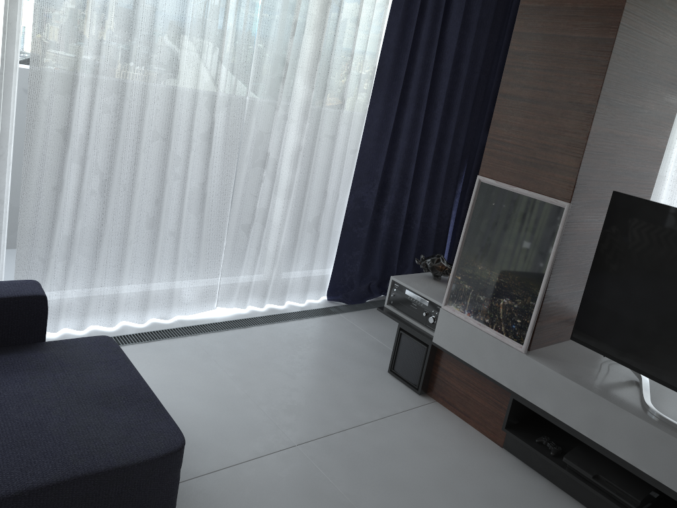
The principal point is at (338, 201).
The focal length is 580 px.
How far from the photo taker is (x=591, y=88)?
244cm

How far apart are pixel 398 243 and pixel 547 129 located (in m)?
1.93

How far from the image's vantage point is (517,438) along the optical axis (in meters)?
2.63

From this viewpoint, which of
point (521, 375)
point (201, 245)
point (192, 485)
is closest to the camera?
point (192, 485)

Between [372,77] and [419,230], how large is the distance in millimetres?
1371

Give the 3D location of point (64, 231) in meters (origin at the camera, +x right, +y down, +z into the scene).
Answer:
(-1.36, 0.15, 2.90)

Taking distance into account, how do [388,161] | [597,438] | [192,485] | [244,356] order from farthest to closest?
1. [388,161]
2. [244,356]
3. [597,438]
4. [192,485]

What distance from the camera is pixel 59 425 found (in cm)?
185

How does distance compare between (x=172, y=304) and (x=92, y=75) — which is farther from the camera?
(x=172, y=304)

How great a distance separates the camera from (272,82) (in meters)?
3.38

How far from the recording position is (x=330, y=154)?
3757 mm

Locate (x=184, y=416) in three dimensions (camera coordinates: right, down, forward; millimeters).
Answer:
(-669, 933, 2542)

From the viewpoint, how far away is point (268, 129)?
134 inches

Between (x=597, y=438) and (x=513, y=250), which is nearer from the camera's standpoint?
(x=597, y=438)

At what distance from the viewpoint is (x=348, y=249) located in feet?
13.5

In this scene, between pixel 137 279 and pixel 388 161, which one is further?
pixel 388 161

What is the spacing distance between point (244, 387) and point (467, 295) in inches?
46.5

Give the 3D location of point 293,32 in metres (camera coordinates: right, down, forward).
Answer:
(-0.25, -0.96, 3.30)

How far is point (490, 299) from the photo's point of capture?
278 cm

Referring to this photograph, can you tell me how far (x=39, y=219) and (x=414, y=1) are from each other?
102 inches

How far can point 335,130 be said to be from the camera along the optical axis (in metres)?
3.72

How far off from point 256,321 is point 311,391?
2.63 ft

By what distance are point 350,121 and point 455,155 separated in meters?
1.13
